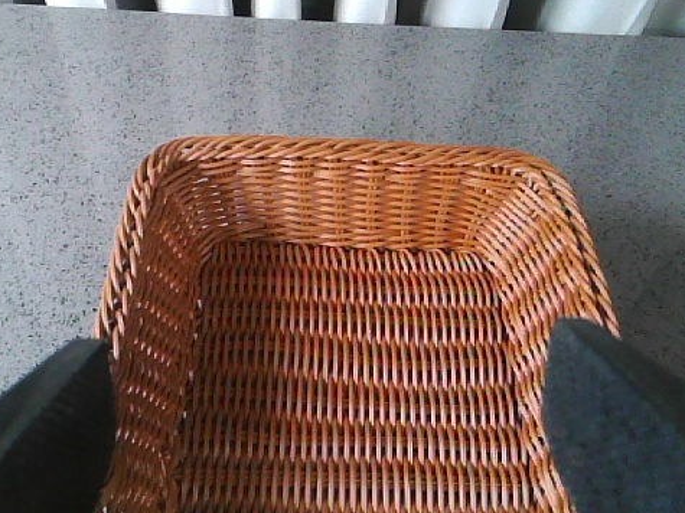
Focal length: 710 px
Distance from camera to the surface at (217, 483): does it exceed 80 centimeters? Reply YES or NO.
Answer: NO
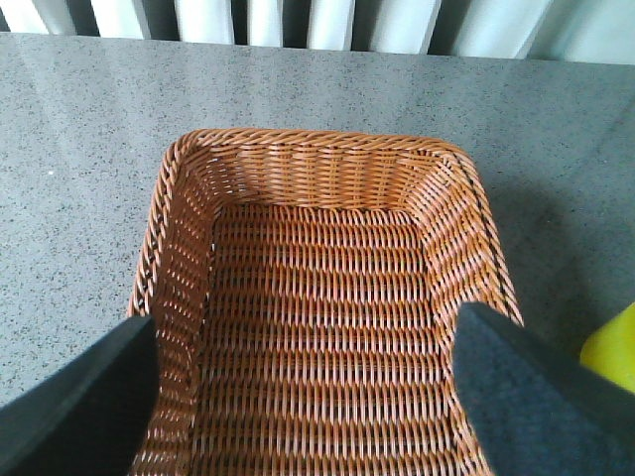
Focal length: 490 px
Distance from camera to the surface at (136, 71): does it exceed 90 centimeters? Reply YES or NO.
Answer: NO
